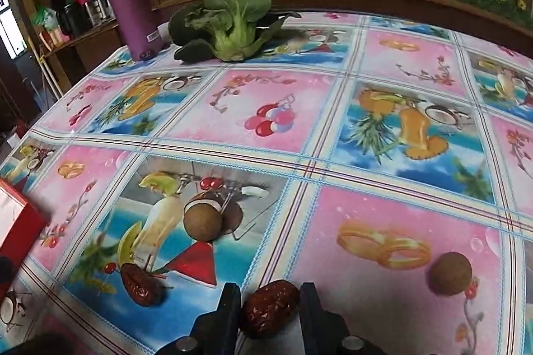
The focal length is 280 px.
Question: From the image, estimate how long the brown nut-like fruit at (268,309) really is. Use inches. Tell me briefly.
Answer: Taking its longest dimension, the brown nut-like fruit at (268,309) measures about 1.2 inches.

